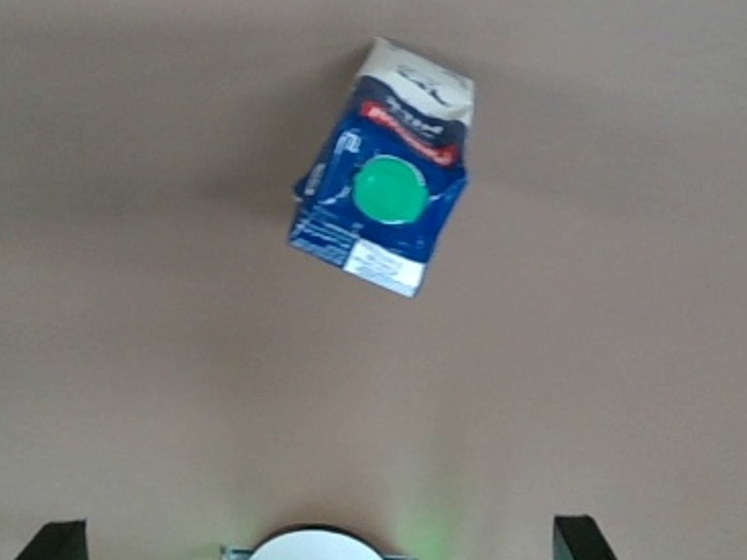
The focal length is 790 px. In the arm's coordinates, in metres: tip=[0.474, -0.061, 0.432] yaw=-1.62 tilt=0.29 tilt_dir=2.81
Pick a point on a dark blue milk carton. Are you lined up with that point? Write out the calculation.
Dark blue milk carton: pixel (383, 184)
Going straight down, the gripper lands at: (386, 175)
Offset right in the picture: about -0.002 m
Offset up in the picture: about -0.004 m
Picture right, in the arm's axes = (cos(yaw), sin(yaw)) = (cos(-1.62), sin(-1.62)) = (-0.049, -0.999)
Picture up, in the arm's axes = (-sin(yaw), cos(yaw)) = (0.999, -0.049)
Move = offset right * picture right + offset up * picture up = -0.002 * (-0.049, -0.999) + (-0.004) * (0.999, -0.049) = (-0.004, 0.002) m
Goal = tip + move = (0.474, -0.061) + (-0.004, 0.002) = (0.470, -0.059) m
Distance to move = sqrt((-0.004)^2 + 0.002^2) = 0.004 m
Lined up (within 0.02 m)? 0.004 < 0.02, so yes
